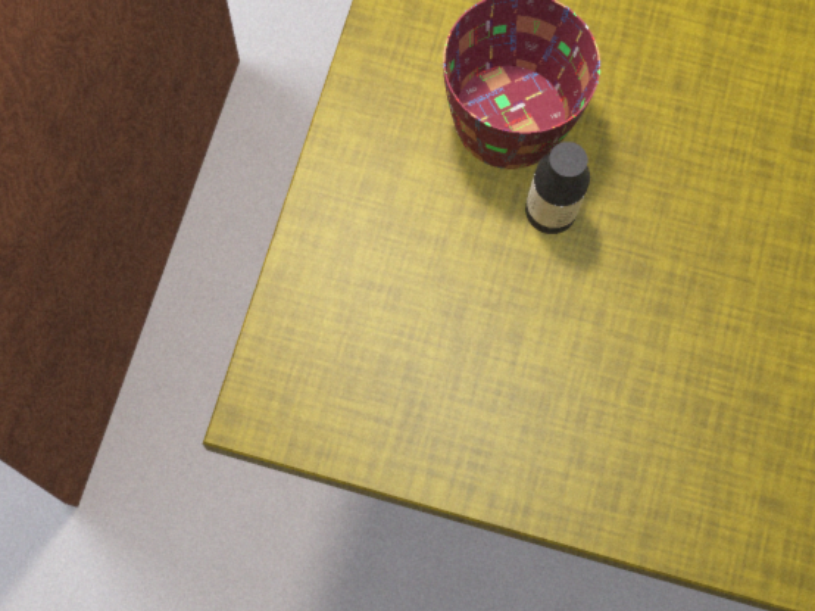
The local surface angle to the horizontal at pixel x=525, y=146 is 83°.
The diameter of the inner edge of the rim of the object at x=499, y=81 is 12 cm.
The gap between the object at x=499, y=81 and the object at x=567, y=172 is 1 cm.
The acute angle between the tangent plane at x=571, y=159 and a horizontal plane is 0°.
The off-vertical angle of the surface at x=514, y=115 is 90°.
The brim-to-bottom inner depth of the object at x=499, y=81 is 9 cm.
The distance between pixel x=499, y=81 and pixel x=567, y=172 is 17 cm.
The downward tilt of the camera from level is 71°.
